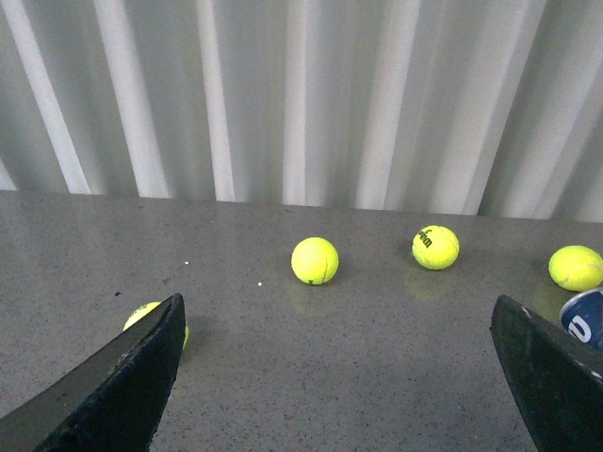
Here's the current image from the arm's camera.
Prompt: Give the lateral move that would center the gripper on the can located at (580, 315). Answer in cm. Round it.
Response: Right 29 centimeters

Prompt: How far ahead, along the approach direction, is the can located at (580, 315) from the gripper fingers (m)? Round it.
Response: 0.22 meters

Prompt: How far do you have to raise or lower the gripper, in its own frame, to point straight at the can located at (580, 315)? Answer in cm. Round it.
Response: Down 21 centimeters

